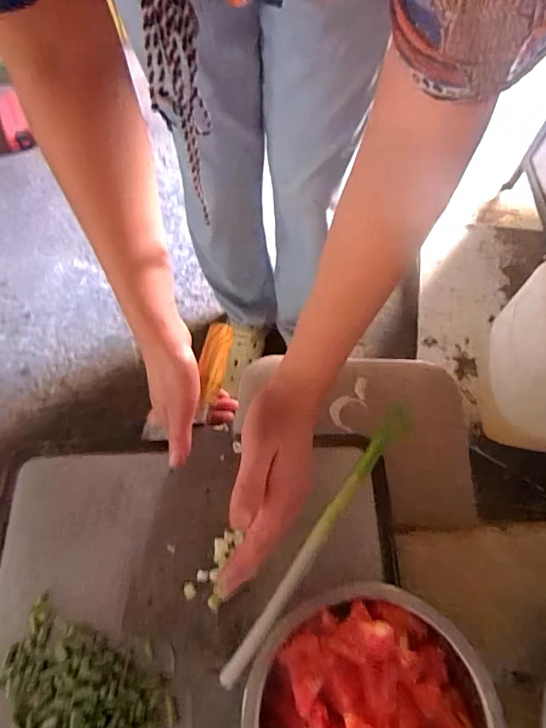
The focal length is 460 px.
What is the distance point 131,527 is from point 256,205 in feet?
1.694

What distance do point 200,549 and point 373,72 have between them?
546 millimetres

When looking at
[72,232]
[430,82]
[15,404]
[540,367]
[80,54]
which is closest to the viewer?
[430,82]

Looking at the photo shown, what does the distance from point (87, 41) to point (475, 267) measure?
1023 mm

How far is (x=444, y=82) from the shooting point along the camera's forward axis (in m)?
0.257

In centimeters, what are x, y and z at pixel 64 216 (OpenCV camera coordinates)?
(-54.2, -38.4, 118.8)

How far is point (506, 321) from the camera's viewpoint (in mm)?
851

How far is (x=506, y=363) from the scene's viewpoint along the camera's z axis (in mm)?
826

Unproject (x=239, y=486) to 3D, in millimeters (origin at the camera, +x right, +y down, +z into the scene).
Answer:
(-23, 85, 320)

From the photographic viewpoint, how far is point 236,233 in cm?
73.0

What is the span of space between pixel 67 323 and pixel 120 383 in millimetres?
212

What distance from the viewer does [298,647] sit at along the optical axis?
0.339 metres

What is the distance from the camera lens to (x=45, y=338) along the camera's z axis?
1.083 metres

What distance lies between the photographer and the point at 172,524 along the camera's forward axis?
0.428 meters

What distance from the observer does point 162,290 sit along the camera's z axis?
385mm

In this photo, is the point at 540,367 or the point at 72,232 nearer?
the point at 540,367

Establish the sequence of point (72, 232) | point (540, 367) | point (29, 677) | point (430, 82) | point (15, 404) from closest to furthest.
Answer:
point (430, 82)
point (29, 677)
point (540, 367)
point (15, 404)
point (72, 232)

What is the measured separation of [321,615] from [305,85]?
54.3 centimetres

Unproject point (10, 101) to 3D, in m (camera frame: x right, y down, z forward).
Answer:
(-0.740, -0.740, 1.285)

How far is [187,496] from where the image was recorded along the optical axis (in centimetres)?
43.9

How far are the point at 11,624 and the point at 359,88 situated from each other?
0.655 m

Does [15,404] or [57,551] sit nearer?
[57,551]

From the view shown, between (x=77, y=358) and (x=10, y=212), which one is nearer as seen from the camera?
(x=77, y=358)
